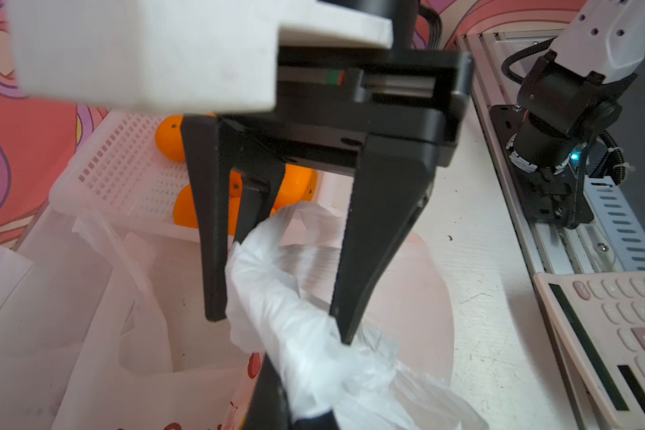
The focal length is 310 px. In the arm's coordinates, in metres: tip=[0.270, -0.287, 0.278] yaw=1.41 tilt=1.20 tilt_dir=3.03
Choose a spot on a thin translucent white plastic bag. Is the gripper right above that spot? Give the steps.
Thin translucent white plastic bag: at (303, 344)
Spot straight below the gripper: (326, 424)
Gap right in the picture ≈ 0.007 m, ignoring height (the point only appears left of the landing spot because of the viewpoint)
Gap up in the picture ≈ -0.003 m
Picture right, in the arm's axes = (cos(yaw), sin(yaw)) = (cos(1.41), sin(1.41)) = (0.160, 0.987)
Picture up, in the arm's axes = (-sin(yaw), cos(yaw)) = (-0.987, 0.160)
Move = gap right × picture right + gap up × picture up = 0.007 × (0.160, 0.987) + (-0.003) × (-0.987, 0.160) = (0.004, 0.006) m
New position = tip + move = (0.270, -0.287) + (0.004, 0.006) = (0.274, -0.281) m
Distance to move = √(0.004² + 0.006²) = 0.007 m
Lined up (within 0.02 m)? 0.007 < 0.02, so yes
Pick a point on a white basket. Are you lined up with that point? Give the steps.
White basket: at (120, 177)
Spot straight below the gripper: (326, 424)
Gap right in the picture ≈ -0.281 m
Gap up in the picture ≈ 0.280 m
Picture right, in the arm's axes = (cos(yaw), sin(yaw)) = (cos(1.41), sin(1.41)) = (0.160, 0.987)
Picture up, in the arm's axes = (-sin(yaw), cos(yaw)) = (-0.987, 0.160)
Move = gap right × picture right + gap up × picture up = -0.281 × (0.160, 0.987) + 0.280 × (-0.987, 0.160) = (-0.321, -0.233) m
New position = tip + move = (0.270, -0.287) + (-0.321, -0.233) = (-0.051, -0.520) m
Distance to move = √((-0.321)² + (-0.233)²) = 0.397 m
Lined up (within 0.02 m)? 0.397 ≥ 0.02, so no
